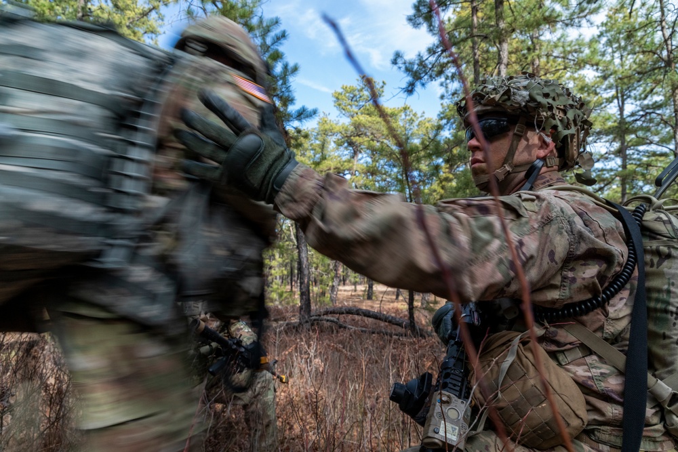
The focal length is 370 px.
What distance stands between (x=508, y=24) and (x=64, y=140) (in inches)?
274

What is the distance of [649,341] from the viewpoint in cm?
147

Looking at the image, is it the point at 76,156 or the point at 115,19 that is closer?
the point at 76,156

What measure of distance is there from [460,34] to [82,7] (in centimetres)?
795

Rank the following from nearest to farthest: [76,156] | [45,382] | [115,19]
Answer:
[76,156] → [45,382] → [115,19]

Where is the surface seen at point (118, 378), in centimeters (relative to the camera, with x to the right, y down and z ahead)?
(-57, 40, 96)

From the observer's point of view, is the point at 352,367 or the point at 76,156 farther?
the point at 352,367

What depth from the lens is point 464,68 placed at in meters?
9.37

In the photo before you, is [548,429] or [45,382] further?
[45,382]

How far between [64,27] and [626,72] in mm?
12765

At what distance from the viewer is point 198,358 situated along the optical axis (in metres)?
2.83

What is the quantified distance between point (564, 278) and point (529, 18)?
6262 mm

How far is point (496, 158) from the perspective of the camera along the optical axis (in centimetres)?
190

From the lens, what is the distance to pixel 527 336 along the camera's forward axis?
143cm

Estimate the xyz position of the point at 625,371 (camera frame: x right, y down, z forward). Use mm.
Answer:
(1049, 534, 1343)

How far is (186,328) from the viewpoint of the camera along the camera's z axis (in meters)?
1.20

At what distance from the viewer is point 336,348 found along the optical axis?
535 cm

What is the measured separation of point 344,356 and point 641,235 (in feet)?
11.6

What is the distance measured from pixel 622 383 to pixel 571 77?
519 inches

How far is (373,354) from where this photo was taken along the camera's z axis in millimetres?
4289

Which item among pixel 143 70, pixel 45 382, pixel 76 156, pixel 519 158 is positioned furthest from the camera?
pixel 45 382

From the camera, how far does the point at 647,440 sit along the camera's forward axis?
4.50ft

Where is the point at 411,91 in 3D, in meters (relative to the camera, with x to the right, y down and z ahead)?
(1.34, -2.48, 6.73)
